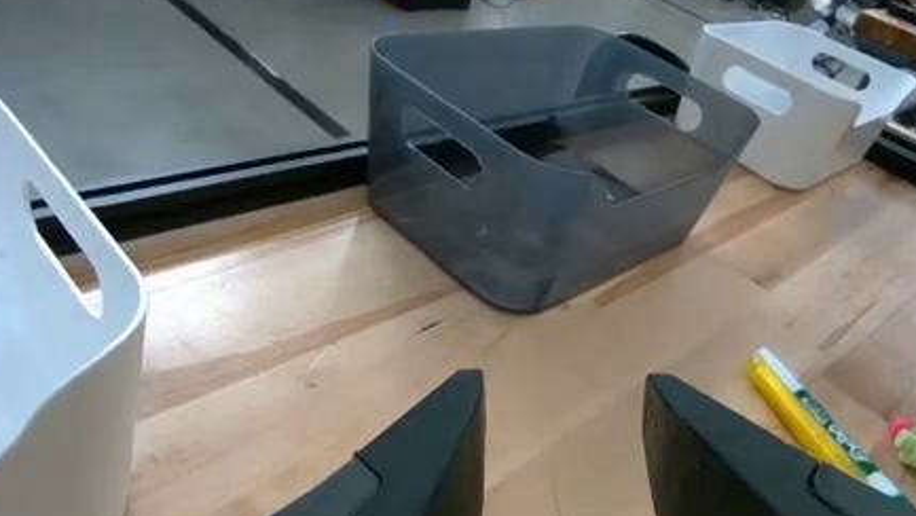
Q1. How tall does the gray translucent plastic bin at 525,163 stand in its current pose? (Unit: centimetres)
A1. 8 cm

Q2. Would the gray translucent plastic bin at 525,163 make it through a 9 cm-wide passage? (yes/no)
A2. No

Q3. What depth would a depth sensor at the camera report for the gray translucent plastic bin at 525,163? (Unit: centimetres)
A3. 28 cm

